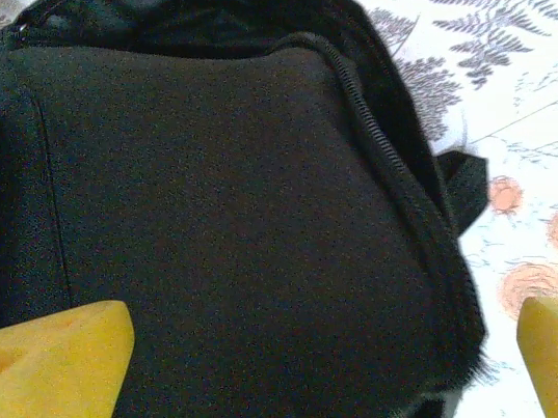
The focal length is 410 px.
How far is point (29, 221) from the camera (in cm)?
16.5
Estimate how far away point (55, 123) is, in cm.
18.2
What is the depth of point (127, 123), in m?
0.172
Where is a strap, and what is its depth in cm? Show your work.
Location: (463, 171)
Endpoints: (459, 152), (478, 216)
Apparent size = sqrt((478 - 459)^2 + (216 - 152)^2) = 67 px
True size: about 3.6 cm
Distance from the camera = focal length * true size / apparent size = 410 * 3.6 / 67 = 22.0 cm
